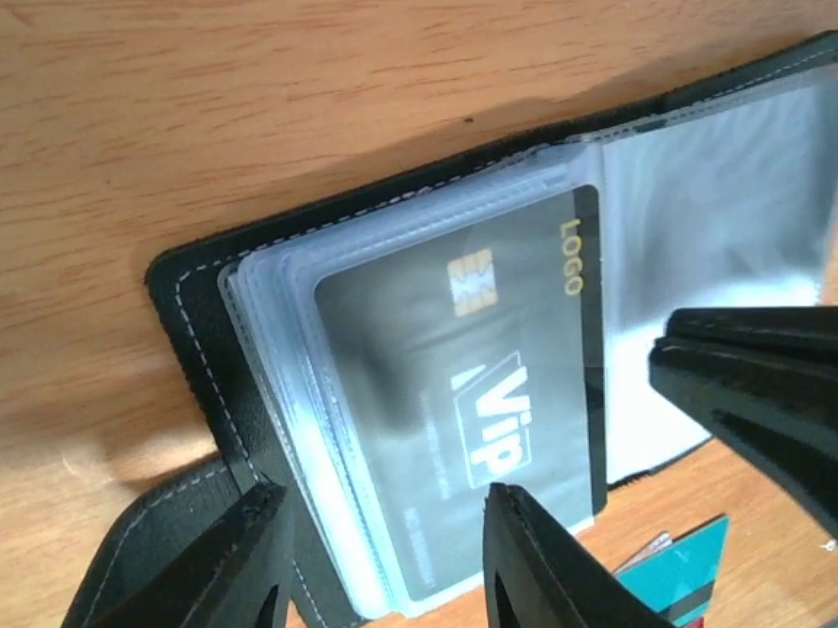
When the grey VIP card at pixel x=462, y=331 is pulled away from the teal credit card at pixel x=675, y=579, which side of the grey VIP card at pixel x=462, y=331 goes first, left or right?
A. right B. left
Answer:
B
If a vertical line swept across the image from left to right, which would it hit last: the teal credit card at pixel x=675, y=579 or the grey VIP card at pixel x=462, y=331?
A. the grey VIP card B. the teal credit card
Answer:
B
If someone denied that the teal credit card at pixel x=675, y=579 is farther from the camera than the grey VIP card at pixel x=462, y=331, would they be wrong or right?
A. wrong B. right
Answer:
A
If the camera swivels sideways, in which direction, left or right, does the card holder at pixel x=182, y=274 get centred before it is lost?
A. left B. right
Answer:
A
